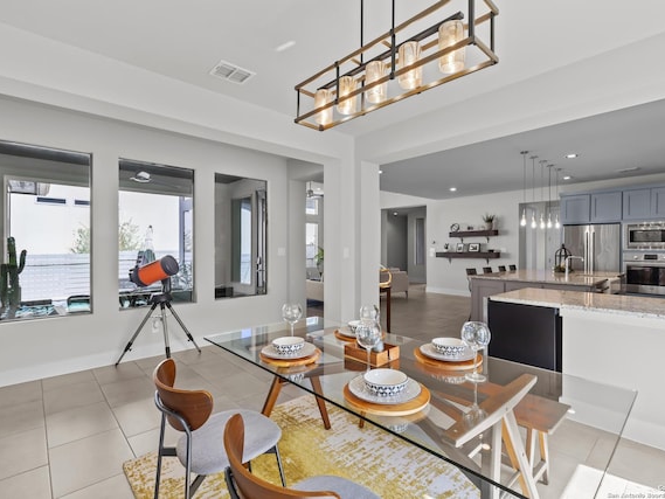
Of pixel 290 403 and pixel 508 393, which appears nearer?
pixel 508 393

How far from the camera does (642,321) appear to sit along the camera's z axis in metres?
2.37

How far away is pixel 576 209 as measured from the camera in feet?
22.4

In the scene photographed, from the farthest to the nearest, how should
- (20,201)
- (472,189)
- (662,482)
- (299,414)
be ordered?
(472,189), (20,201), (299,414), (662,482)

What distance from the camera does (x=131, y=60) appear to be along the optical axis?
8.88ft

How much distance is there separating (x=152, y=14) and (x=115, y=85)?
77 cm

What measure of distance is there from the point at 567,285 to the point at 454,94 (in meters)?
2.86

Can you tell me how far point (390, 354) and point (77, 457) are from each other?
2.02 metres

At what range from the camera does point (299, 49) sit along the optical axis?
2.56 meters

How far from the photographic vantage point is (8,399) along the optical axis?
3020mm

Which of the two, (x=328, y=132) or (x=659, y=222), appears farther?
(x=659, y=222)

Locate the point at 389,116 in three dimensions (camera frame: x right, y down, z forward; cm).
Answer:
(59, -138, 373)

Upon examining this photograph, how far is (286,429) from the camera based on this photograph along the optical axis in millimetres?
2477

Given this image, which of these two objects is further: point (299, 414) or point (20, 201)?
point (20, 201)

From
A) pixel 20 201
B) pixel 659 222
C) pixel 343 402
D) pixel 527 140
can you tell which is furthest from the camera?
pixel 659 222

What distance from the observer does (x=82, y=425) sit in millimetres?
2589

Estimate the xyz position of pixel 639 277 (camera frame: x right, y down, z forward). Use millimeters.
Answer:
(5164, 472, 6045)

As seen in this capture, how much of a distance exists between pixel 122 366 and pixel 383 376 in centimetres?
338

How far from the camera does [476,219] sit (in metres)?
9.23

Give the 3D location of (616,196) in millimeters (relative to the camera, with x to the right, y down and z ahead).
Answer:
(5006, -926, 6343)

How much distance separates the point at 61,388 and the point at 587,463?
12.8 feet

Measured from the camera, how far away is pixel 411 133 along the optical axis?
3743 mm

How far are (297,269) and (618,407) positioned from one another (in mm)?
4533
